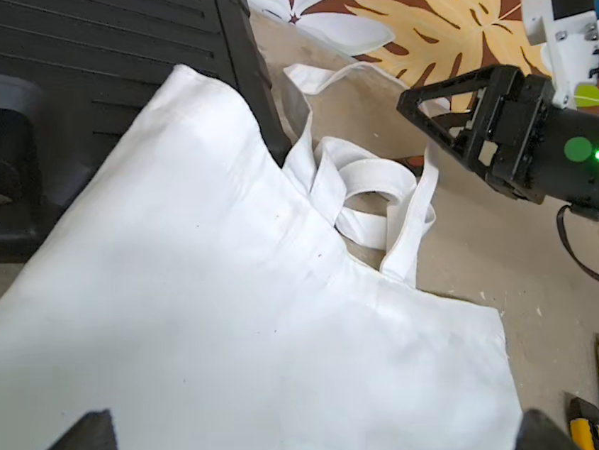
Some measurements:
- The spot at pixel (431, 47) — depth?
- Roughly 537 mm
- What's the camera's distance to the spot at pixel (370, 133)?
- Roughly 449 mm
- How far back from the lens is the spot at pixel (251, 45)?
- Roughly 294 mm
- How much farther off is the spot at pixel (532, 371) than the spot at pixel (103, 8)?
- Roughly 147 mm
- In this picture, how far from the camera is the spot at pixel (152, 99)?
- Roughly 218 mm
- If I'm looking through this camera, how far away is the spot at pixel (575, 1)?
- Roughly 298 mm
